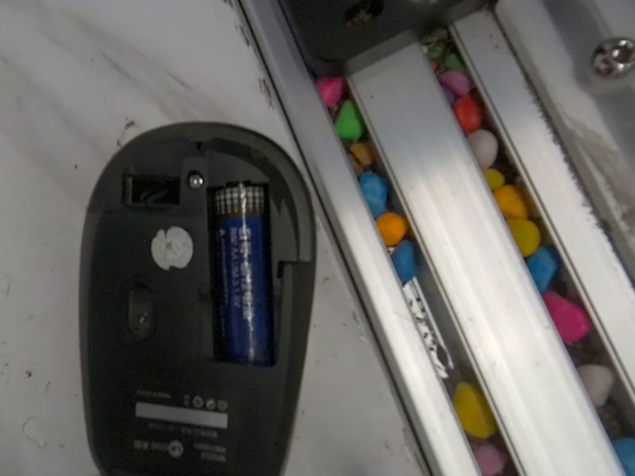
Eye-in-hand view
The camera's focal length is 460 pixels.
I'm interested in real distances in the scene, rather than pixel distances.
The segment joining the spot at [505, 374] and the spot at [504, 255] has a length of 3 cm.
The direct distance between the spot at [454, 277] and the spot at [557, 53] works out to 6 cm.
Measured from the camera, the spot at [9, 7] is 16 cm away.
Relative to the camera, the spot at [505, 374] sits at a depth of 14 cm.
